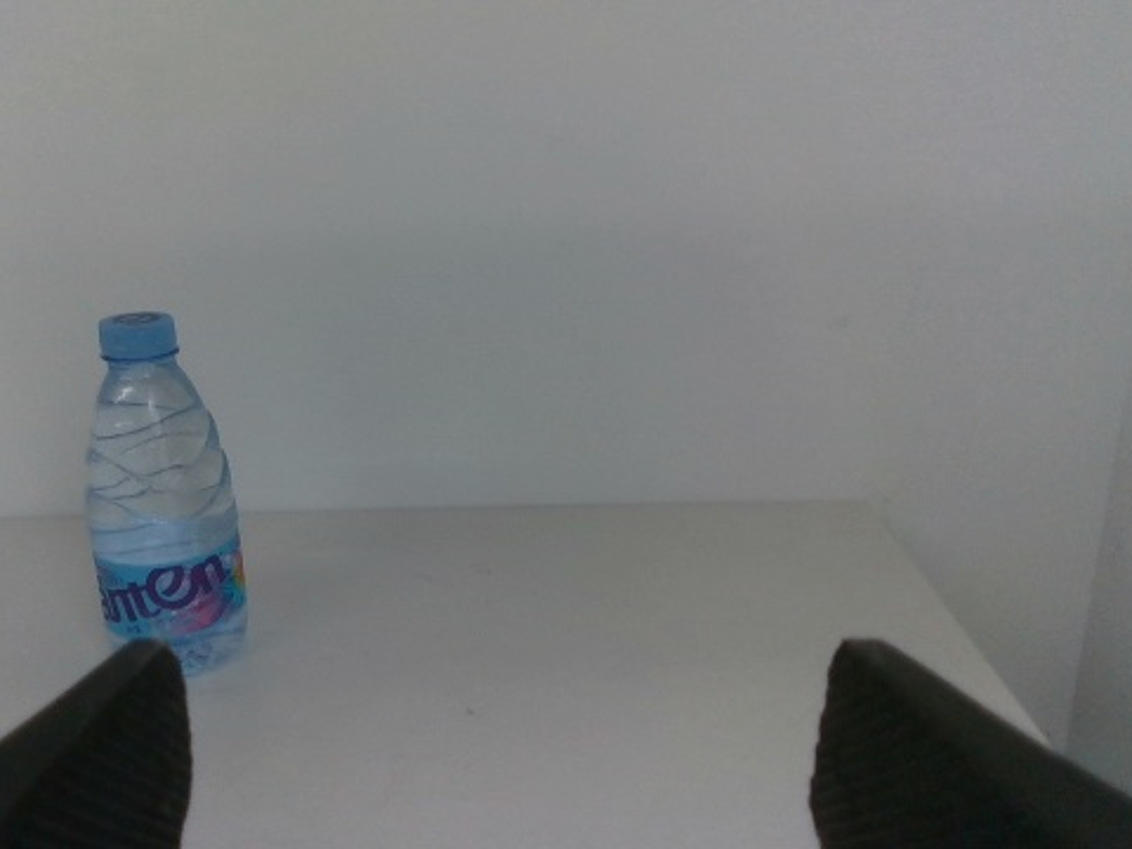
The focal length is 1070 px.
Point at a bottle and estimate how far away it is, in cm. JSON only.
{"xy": [159, 503], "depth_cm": 46.5}
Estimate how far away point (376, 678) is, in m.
0.483
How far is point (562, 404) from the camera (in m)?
0.641
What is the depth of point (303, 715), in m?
0.457
